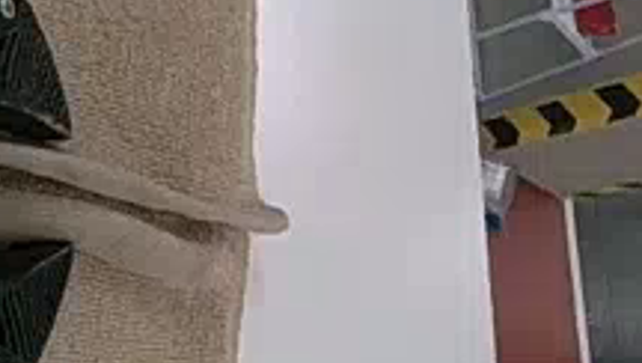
1. how much further is the surface at (622,40) than the surface at (90,90) from the cam
Tell me briefly.
Around 5.6ft deeper.
2. I want to know how far the surface at (114,129) is from the camera. Tell me briefly.
Approximately 0.8ft.
3. Say the depth of the surface at (619,218). Tell me briefly.
The depth is 11.7ft.
4. What's the length of the vector from the surface at (622,40) to the surface at (90,90)? Tell me briefly.
That's roughly 6.6ft.
5. The surface at (524,49) is how far from the camera? Tell me briefly.
The depth is 7.3ft.
6. Given the surface at (548,138) and the surface at (182,129), return the one farther from the camera. Tell me briefly.
The surface at (548,138) is further away.
